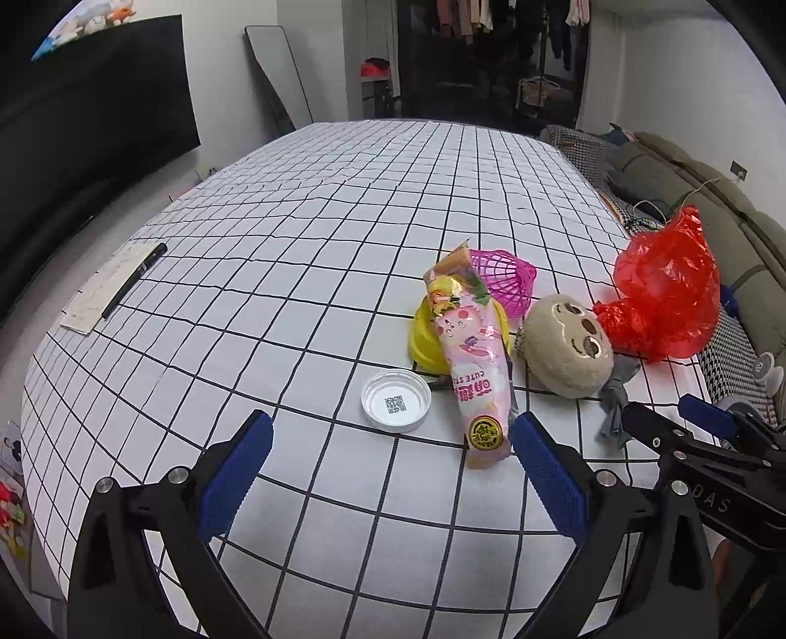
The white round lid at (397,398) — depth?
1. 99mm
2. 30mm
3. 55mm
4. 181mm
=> 4.
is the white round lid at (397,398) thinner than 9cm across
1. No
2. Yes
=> 2.
